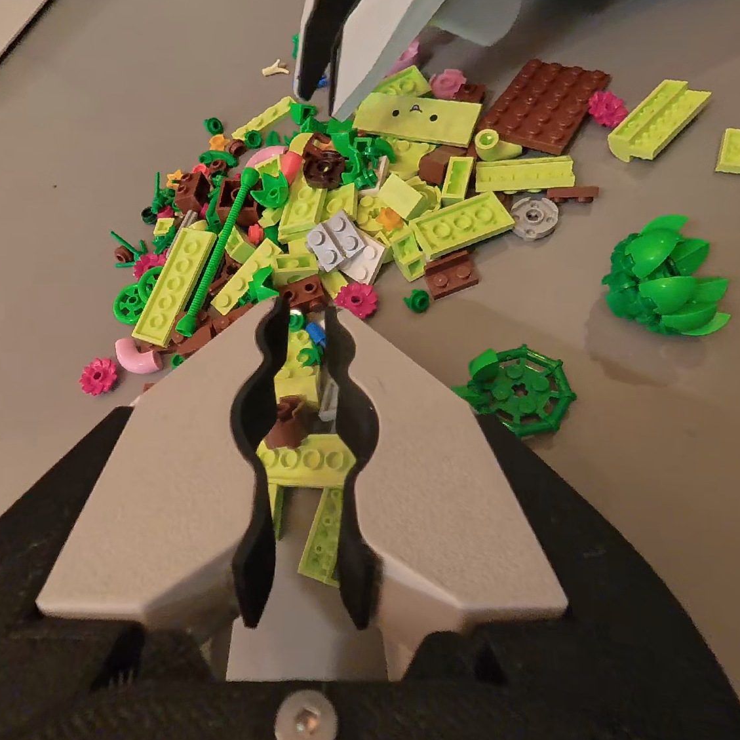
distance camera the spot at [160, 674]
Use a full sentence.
Measured from the camera, the spot at [160, 674] is 2.2 inches away.
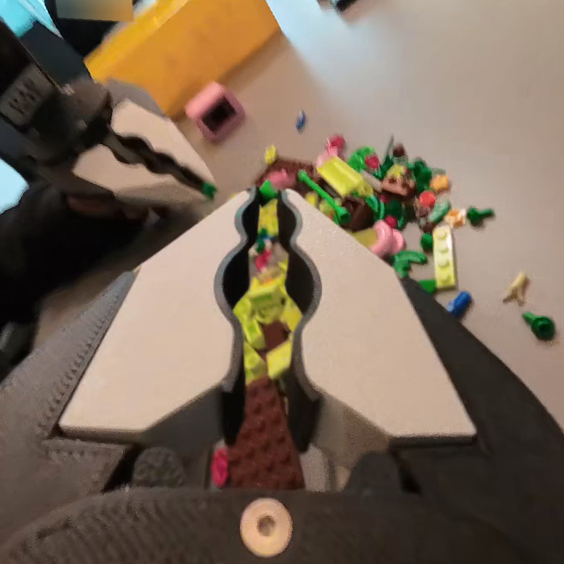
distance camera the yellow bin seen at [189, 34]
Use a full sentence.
Measured from the camera, the yellow bin seen at [189, 34] is 18.9 inches away.
